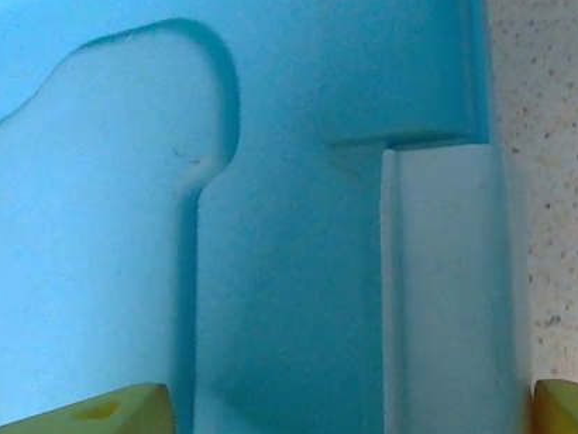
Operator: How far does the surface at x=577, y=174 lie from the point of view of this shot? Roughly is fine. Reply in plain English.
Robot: The distance from the camera to the surface at x=577, y=174 is 23 centimetres.
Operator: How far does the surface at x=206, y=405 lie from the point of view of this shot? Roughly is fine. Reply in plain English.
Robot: The distance from the camera to the surface at x=206, y=405 is 10 centimetres.
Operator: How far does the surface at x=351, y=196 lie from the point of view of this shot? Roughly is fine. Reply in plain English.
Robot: The distance from the camera to the surface at x=351, y=196 is 9 centimetres.
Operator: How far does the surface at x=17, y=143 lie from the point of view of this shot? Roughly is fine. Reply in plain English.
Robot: The distance from the camera to the surface at x=17, y=143 is 13 centimetres.
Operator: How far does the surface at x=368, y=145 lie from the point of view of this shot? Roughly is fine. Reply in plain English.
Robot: The distance from the camera to the surface at x=368, y=145 is 9 centimetres.
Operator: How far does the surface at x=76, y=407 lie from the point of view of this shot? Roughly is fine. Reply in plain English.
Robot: The distance from the camera to the surface at x=76, y=407 is 8 centimetres.
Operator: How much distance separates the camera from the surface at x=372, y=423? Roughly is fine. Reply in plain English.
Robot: From the viewpoint of this photo, the surface at x=372, y=423 is 9 centimetres away.
